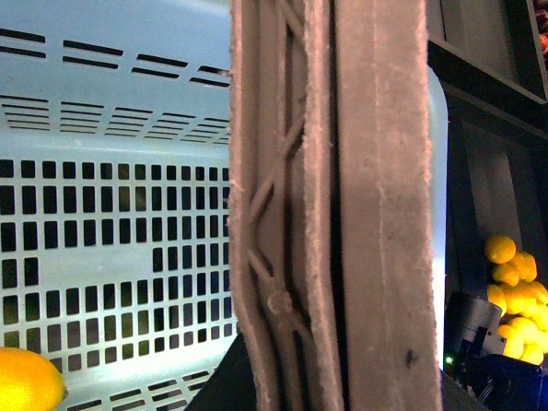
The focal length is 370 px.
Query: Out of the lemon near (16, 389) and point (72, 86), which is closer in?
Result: point (72, 86)
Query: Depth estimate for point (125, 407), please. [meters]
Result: 0.276 m
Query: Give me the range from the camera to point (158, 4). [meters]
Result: 0.130 m
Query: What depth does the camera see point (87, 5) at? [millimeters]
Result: 127 mm
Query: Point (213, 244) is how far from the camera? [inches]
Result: 13.6 in
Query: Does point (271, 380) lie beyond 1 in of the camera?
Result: yes
